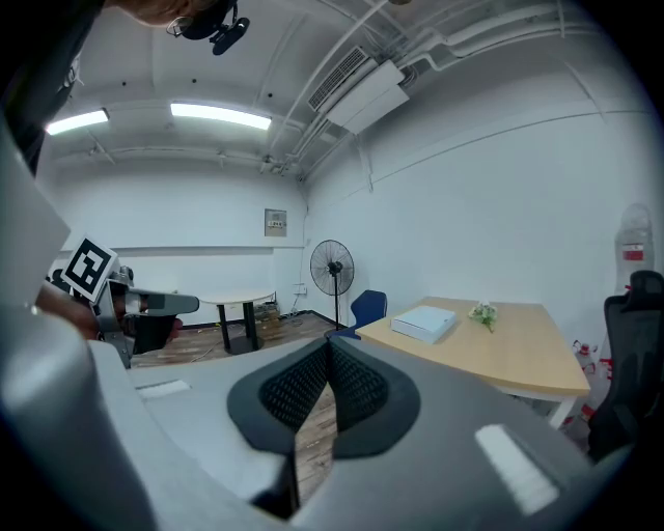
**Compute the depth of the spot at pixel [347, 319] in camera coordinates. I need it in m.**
2.39

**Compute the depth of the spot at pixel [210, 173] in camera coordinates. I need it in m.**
2.28

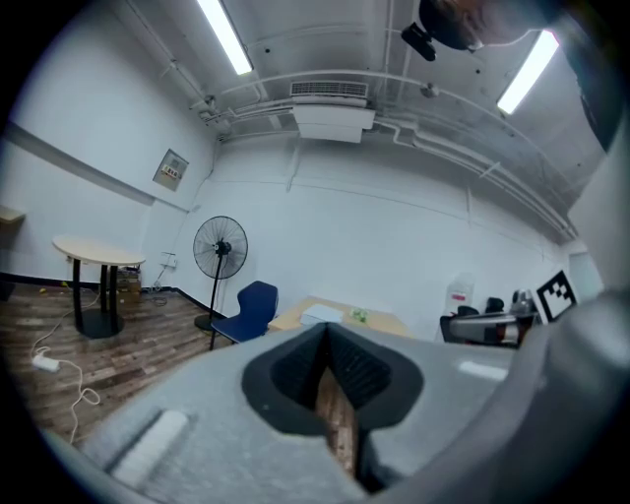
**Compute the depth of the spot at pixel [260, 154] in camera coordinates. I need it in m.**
2.18

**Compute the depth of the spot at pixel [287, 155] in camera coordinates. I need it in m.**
2.09

